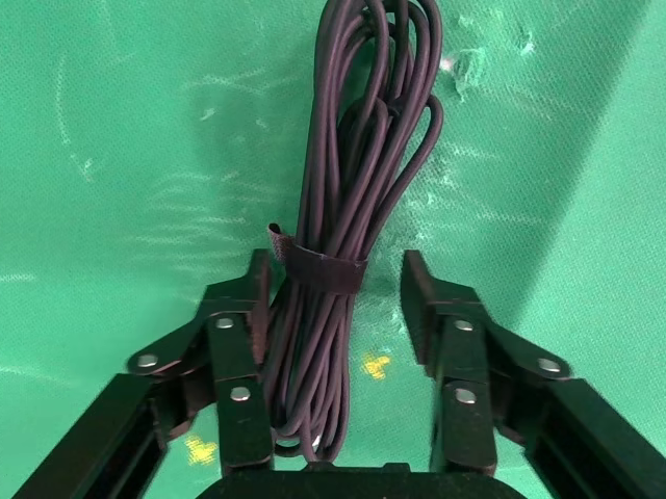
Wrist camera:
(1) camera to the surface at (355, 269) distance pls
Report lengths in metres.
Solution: 0.152 metres
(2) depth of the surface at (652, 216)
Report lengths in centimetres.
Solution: 17.2 centimetres
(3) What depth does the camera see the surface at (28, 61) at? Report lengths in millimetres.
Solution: 150 millimetres
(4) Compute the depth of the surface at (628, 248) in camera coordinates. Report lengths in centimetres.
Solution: 17.5 centimetres
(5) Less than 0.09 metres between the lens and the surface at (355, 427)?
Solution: no
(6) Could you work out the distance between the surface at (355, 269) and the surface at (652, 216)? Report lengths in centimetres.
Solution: 11.5 centimetres
